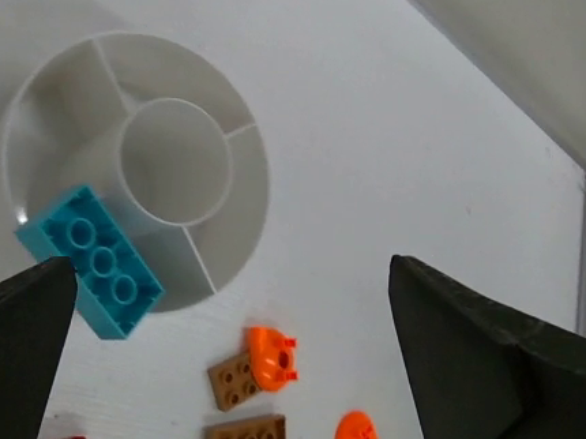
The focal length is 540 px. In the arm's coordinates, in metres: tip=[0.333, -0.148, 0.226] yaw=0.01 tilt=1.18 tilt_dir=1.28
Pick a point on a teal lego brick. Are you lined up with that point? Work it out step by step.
Teal lego brick: at (119, 289)
Spot straight below the gripper: (97, 285)
Offset right in the image ≈ 0.012 m
Offset up in the image ≈ -0.001 m
Image right, in the arm's axes = (cos(yaw), sin(yaw)) = (cos(0.01), sin(0.01)) = (1.000, 0.010)
Image up, in the arm's axes = (-sin(yaw), cos(yaw)) = (-0.010, 1.000)
Move = offset right × image right + offset up × image up = 0.012 × (1.000, 0.010) + (-0.001) × (-0.010, 1.000) = (0.012, -0.001) m
New position = tip + move = (0.333, -0.148) + (0.012, -0.001) = (0.345, -0.149) m
Distance to move = √(0.012² + (-0.001)²) = 0.012 m
Lined up (within 0.02 m)? 0.012 < 0.02, so yes
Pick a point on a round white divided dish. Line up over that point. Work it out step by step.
Round white divided dish: at (128, 116)
Spot straight below the gripper: (97, 285)
Offset right in the image ≈ 0.008 m
Offset up in the image ≈ 0.077 m
Image right, in the arm's axes = (cos(yaw), sin(yaw)) = (cos(0.01), sin(0.01)) = (1.000, 0.010)
Image up, in the arm's axes = (-sin(yaw), cos(yaw)) = (-0.010, 1.000)
Move = offset right × image right + offset up × image up = 0.008 × (1.000, 0.010) + 0.077 × (-0.010, 1.000) = (0.007, 0.077) m
New position = tip + move = (0.333, -0.148) + (0.007, 0.077) = (0.340, -0.071) m
Distance to move = √(0.007² + 0.077²) = 0.077 m
Lined up to begin with (within 0.02 m)? 0.077 ≥ 0.02, so no
